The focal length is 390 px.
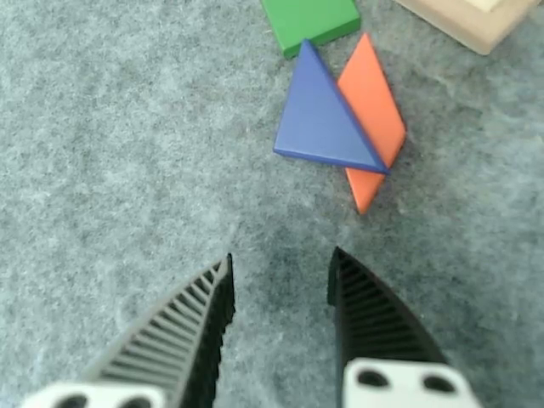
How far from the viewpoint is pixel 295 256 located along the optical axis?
5.93 inches

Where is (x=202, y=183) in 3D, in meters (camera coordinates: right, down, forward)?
(-0.025, -0.007, 0.162)

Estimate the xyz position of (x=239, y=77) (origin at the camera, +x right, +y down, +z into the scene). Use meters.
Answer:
(-0.010, -0.053, 0.168)

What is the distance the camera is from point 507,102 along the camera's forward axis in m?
0.146

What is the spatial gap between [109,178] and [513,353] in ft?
0.551

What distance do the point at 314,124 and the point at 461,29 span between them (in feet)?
0.213

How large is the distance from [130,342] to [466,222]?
0.119 metres

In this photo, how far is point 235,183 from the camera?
0.159m

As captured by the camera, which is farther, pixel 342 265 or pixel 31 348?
pixel 31 348

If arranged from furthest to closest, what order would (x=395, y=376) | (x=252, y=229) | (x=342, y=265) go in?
1. (x=252, y=229)
2. (x=342, y=265)
3. (x=395, y=376)

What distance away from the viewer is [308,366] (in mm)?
144

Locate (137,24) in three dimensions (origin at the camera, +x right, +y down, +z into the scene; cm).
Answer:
(-5.9, -8.3, 18.3)

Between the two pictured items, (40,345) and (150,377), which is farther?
(40,345)

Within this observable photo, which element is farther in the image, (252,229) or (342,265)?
(252,229)

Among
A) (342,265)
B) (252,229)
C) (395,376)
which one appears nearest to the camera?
(395,376)

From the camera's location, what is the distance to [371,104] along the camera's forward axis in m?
0.151

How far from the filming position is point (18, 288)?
16.7cm

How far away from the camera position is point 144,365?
3.29 inches

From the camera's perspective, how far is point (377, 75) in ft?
0.501

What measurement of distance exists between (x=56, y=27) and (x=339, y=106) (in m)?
0.148

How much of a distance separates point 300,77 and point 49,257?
0.130 metres

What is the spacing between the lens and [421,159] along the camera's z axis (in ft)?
0.484

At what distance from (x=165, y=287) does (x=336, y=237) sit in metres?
0.071
